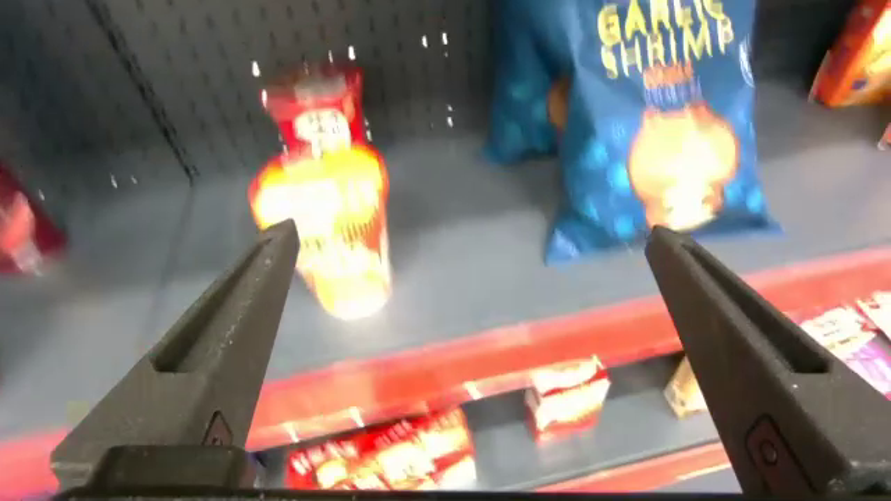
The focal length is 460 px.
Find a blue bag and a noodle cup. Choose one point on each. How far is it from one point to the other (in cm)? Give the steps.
Blue bag: at (668, 125), depth: about 35.9 cm
Noodle cup: at (327, 223), depth: about 32.0 cm
Offset in the image plane: about 26.8 cm
Depth offset = 35.9 - 32.0 = 3.9 cm
Distance = sqrt(offset in the image plane^2 + depth offset^2) = sqrt(26.8^2 + 3.9^2) = 27.1 cm
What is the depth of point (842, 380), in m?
0.076
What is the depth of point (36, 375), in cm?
35.9
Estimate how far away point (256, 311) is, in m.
0.095
